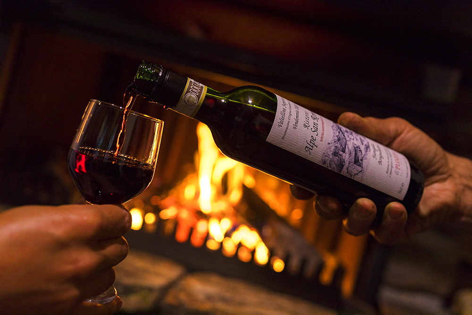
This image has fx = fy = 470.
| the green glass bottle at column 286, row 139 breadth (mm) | 60 |
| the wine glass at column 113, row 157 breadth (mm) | 64 |
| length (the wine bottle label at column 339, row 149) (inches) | 4.7 |
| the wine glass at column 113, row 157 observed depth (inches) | 13.6 |
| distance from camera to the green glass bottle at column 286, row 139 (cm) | 36.2 |
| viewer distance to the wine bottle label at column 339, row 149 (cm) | 37.1 |
